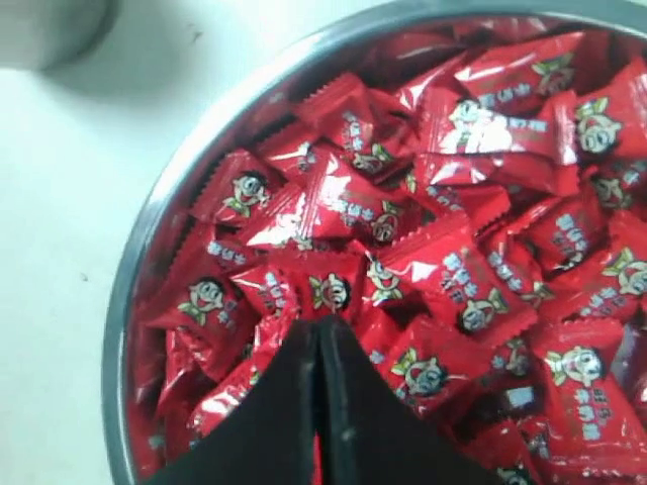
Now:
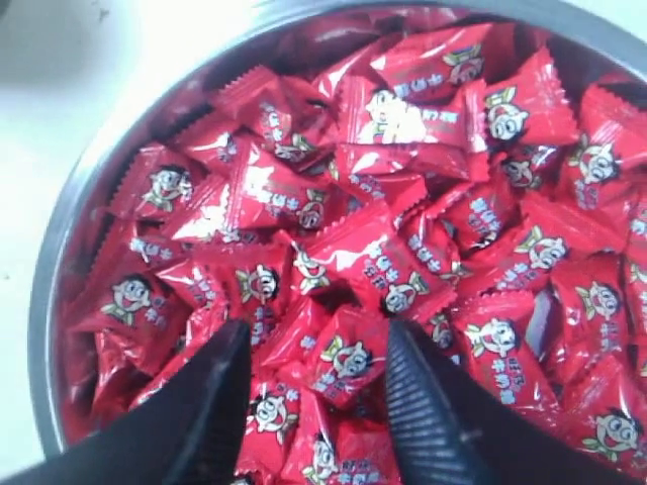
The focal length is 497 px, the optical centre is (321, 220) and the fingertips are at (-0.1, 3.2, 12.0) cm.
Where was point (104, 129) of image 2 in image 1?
[195, 134]
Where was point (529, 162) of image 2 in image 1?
[619, 179]
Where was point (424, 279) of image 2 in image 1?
[504, 297]
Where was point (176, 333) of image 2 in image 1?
[243, 340]
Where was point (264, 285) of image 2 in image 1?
[335, 295]
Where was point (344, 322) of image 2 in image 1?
[419, 334]
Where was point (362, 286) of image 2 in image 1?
[438, 299]
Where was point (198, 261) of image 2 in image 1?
[273, 265]
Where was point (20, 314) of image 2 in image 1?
[94, 317]
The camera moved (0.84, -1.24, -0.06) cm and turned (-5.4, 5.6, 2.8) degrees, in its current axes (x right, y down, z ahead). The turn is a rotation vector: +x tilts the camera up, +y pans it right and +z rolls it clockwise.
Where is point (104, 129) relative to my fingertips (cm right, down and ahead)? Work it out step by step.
Match in image 1: (195, 134)
Lens distortion: small
Without the rotation = (195, 134) rotated by (5.4, -5.6, -2.8) degrees = (133, 89)
Disparity in y = 89 − 129 = -40 px
Pixels from centre = 89 − 220 = -131 px
Depth = (focal length × move down − pixels from centre × move ahead) / disparity = (497 × (-1.24) − (-131) × (-0.06)) / (-40) = (-616.28 − 7.86) / (-40) = -624.14 / (-40) = 15.6 cm
Right of the camera = (x − centre x) × depth / focal length = (104 − 321) × 15.6 / 497 = -6.8 cm
Down from the camera = (y − centre y) × depth / focal length = (129 − 220) × 15.6 / 497 = -2.9 cm
Offset = (right, down, depth) − fingertips = (-6.8, -2.9, 15.6) − (-0.1, 3.2, 12.0) = (-6.7, -6.1, 3.6) cm
Between the fingers? no
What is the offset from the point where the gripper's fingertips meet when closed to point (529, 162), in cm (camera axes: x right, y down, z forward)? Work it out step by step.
Match in image 1: (619, 179)
Lens distortion: small
Without the rotation = (619, 179) rotated by (5.4, -5.6, -2.8) degrees = (556, 122)
Disparity in y = 122 − 162 = -40 px
Pixels from centre = 122 − 220 = -98 px
Depth = (focal length × move down − pixels from centre × move ahead) / disparity = (497 × (-1.24) − (-98) × (-0.06)) / (-40) = (-616.28 − 5.88) / (-40) = -622.16 / (-40) = 15.6 cm
Right of the camera = (x − centre x) × depth / focal length = (529 − 321) × 15.6 / 497 = 6.5 cm
Down from the camera = (y − centre y) × depth / focal length = (162 − 220) × 15.6 / 497 = -1.8 cm
Offset = (right, down, depth) − fingertips = (6.5, -1.8, 15.6) − (-0.1, 3.2, 12.0) = (6.6, -5.0, 3.6) cm
Between the fingers? no
